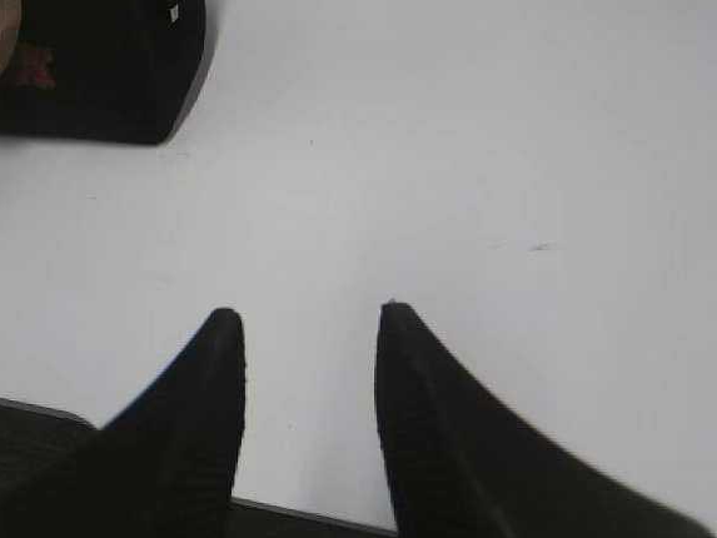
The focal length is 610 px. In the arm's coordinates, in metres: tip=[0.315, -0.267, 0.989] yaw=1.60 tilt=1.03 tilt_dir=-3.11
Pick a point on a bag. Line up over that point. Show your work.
Bag: at (93, 51)
Where the gripper would land: (308, 518)
Error right in the picture ~ -0.129 m
Error up in the picture ~ 0.259 m
Picture right, in the arm's axes = (cos(yaw), sin(yaw)) = (cos(1.60), sin(1.60)) = (-0.029, 1.000)
Picture up, in the arm's axes = (-sin(yaw), cos(yaw)) = (-1.000, -0.029)
Move = error right * picture right + error up * picture up = -0.129 * (-0.029, 1.000) + 0.259 * (-1.000, -0.029) = (-0.255, -0.137) m
Goal = tip + move = (0.315, -0.267) + (-0.255, -0.137) = (0.060, -0.404) m
Length of the move = sqrt((-0.255)**2 + (-0.137)**2) = 0.289 m
Lined up already (within 0.02 m)? 0.289 >= 0.02, so no
